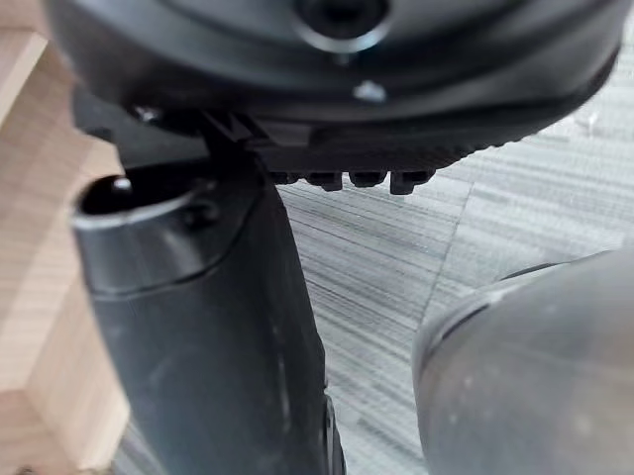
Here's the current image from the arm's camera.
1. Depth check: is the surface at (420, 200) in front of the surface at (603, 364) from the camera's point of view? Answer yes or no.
no
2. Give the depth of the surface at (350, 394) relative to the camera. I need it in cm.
61.7
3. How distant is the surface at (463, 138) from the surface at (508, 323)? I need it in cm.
12.9
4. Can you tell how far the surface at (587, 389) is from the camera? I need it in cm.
10.9
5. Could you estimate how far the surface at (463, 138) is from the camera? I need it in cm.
6.3
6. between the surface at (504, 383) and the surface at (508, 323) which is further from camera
surface at (508, 323)
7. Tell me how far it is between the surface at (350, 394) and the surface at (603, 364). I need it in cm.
57.2
